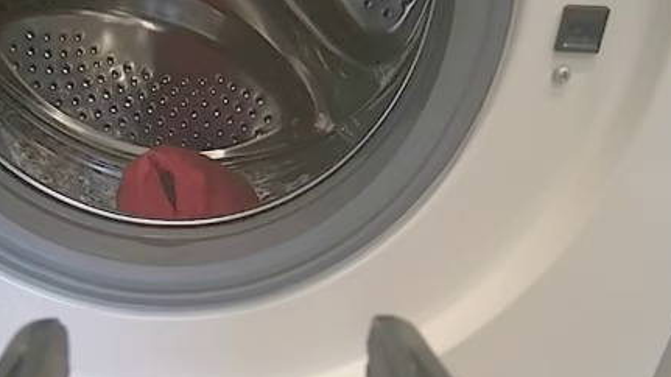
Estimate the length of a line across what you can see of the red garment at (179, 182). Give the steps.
Real size ≈ 6.9 cm
Endpoints: (122, 179), (251, 188)
Size in the image = √((251 - 122)² + (188 - 179)²) = 129 px
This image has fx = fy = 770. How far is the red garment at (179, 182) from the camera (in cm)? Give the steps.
Distance = focal length · real size / size in the image = 770 · 6.9 / 129 = 41.2 cm
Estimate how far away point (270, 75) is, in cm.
38.0
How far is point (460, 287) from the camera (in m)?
0.436
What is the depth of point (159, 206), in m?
0.419
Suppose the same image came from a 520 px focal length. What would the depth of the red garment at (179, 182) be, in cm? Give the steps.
Distance = focal length · real size / size in the image = 520 · 6.9 / 129 = 27.8 cm
